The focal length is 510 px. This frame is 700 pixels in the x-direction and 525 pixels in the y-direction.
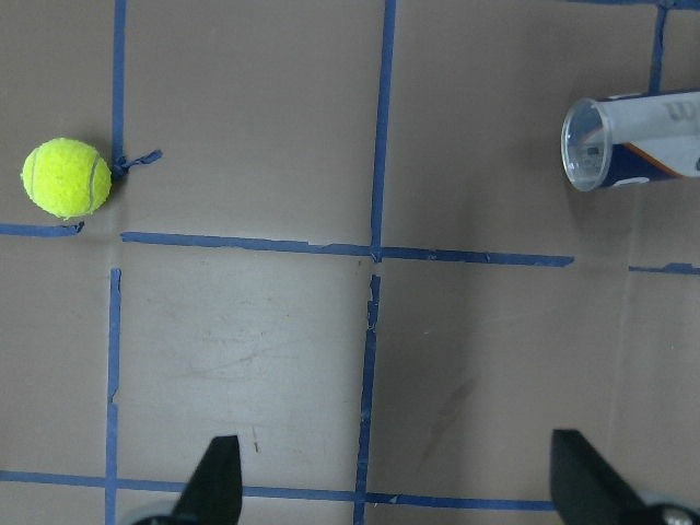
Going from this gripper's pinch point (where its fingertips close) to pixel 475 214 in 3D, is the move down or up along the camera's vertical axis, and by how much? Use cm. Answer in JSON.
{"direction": "up", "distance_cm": 10.2}

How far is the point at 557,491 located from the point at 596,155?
0.38 m

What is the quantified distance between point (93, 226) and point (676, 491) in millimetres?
615

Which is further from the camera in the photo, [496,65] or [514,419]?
[514,419]

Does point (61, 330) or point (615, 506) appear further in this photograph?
point (61, 330)

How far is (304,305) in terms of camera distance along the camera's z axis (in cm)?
47.5

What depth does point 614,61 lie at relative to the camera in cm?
45.8

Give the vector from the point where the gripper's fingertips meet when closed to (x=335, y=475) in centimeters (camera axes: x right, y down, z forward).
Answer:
(-3.1, 14.9, 33.0)

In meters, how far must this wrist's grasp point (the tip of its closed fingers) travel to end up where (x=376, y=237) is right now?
0.32

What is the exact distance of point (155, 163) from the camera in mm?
463

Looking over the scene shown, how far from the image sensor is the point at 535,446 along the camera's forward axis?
0.49 meters

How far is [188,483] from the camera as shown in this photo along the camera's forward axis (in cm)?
12.0

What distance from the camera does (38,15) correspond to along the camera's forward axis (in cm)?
45.0

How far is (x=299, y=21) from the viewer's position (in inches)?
17.79

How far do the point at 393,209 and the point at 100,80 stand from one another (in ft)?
0.95

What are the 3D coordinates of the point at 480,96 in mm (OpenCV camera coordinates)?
(114, -150, 460)

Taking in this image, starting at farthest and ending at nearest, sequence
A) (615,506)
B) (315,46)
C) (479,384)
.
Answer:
(479,384)
(315,46)
(615,506)

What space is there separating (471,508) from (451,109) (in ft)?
1.25

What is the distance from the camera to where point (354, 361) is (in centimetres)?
48.1

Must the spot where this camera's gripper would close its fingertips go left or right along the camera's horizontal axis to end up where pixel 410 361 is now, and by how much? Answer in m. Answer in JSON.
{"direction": "right", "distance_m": 0.041}

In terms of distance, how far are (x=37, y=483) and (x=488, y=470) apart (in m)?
0.44

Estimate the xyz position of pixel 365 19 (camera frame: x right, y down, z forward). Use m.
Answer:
(0.010, -0.217, 0.452)

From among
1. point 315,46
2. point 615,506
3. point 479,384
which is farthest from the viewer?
point 479,384

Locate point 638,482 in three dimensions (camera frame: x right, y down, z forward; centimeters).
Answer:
(27.8, 21.7, 49.3)

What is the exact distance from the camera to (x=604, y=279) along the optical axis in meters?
0.47

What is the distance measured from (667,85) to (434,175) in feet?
0.75
